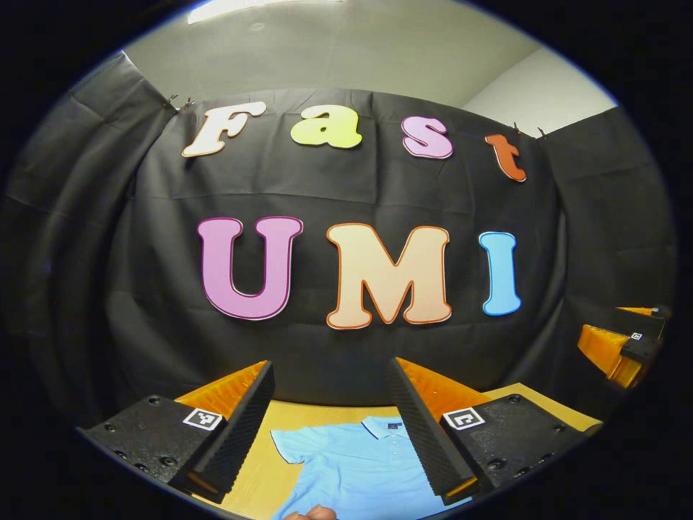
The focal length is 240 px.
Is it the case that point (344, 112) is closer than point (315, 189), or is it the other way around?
point (315, 189)

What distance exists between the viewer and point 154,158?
0.597 m

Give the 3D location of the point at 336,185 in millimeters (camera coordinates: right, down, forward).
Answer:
(-26, -237, 621)

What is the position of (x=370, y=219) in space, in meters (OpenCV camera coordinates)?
(0.066, -0.125, 0.610)

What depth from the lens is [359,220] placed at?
608 mm

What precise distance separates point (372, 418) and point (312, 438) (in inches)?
6.80

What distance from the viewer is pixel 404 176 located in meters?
0.642

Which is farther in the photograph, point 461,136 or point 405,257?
point 461,136

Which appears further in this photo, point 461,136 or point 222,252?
point 461,136

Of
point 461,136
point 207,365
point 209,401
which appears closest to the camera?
point 209,401

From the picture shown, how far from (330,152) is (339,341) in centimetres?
62.7

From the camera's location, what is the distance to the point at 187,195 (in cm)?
59.4

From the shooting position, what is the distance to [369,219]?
610 mm

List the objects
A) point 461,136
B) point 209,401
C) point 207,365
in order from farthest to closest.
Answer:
1. point 461,136
2. point 207,365
3. point 209,401

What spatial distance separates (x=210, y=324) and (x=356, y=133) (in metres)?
0.832

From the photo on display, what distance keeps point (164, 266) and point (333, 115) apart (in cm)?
82.5

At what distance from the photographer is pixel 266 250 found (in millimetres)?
571

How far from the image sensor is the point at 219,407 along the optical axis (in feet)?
0.232

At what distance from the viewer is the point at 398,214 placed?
61.2 centimetres

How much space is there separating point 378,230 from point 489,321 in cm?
44.7

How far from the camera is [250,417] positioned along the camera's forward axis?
7.8cm

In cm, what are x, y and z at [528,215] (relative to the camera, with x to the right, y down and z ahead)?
(61.4, -17.1, 58.1)

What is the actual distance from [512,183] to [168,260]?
45.93 inches
